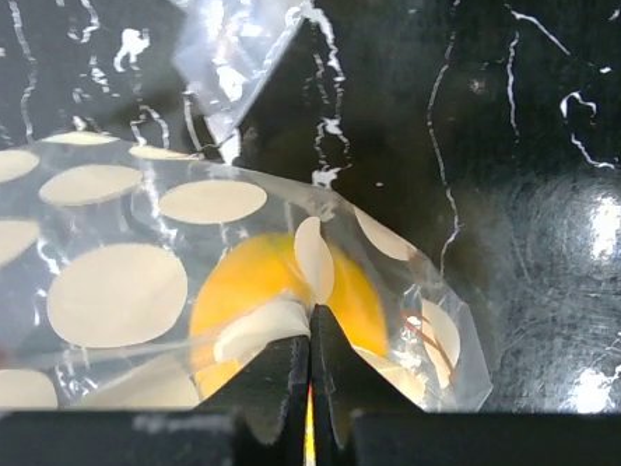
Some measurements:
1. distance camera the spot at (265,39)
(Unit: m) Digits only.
0.176
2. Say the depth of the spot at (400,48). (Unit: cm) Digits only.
15.6
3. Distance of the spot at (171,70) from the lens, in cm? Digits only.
20.1
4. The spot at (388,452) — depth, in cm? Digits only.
3.2
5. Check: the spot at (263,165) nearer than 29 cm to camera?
Yes
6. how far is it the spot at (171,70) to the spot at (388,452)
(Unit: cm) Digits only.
19.2
